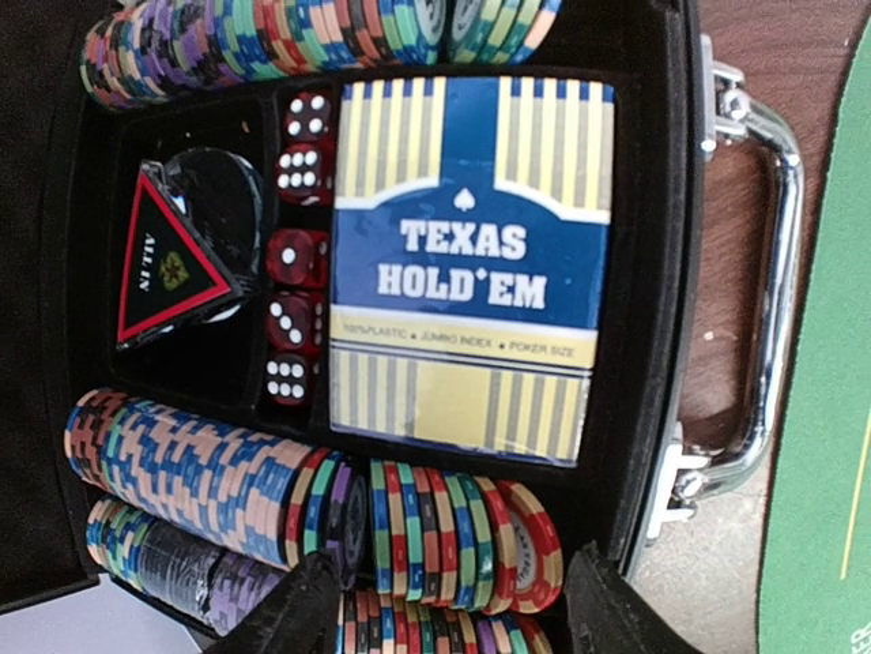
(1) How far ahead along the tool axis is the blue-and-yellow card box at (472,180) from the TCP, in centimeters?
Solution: Around 4.1cm.
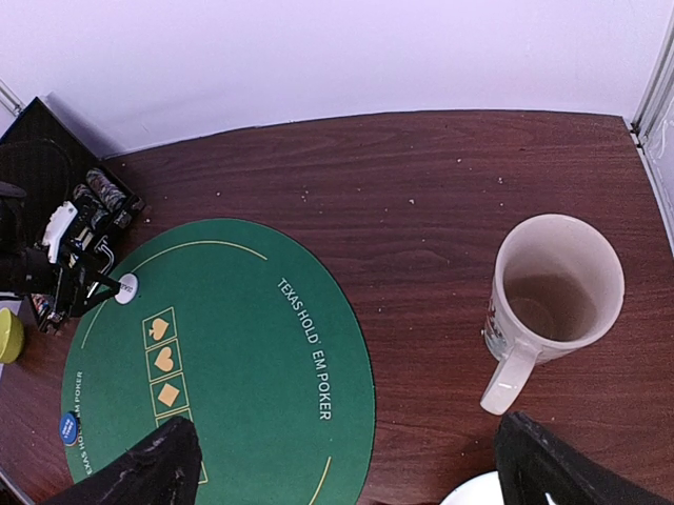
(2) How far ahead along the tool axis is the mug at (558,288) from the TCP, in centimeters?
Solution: Around 16.8cm.
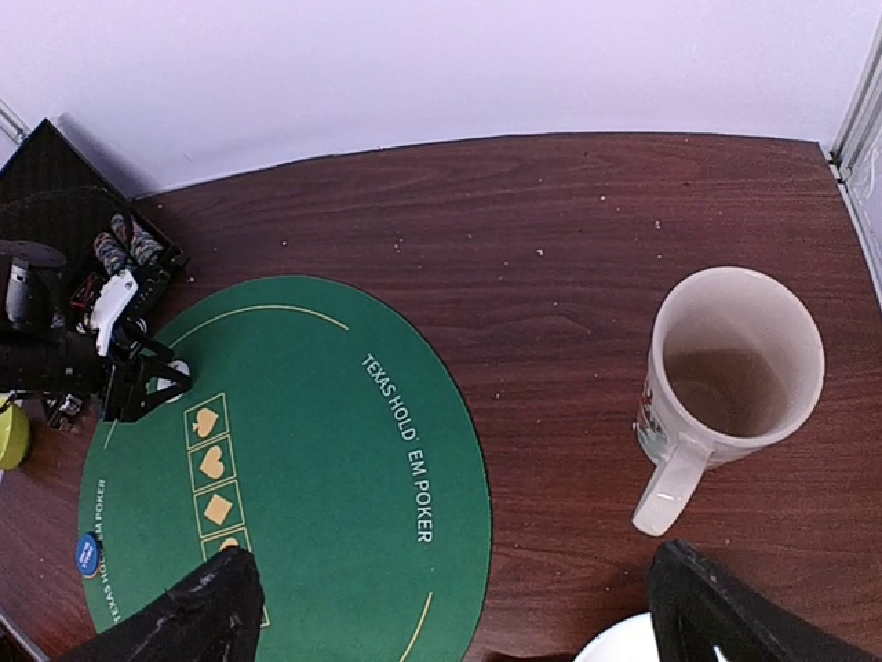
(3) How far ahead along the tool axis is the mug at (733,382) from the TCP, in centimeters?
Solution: Around 17.0cm.
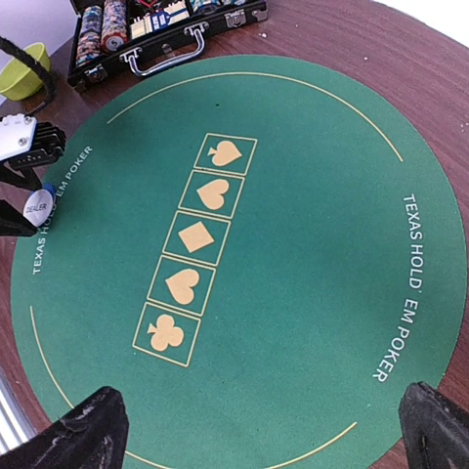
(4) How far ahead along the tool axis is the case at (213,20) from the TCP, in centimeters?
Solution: Around 39.3cm.
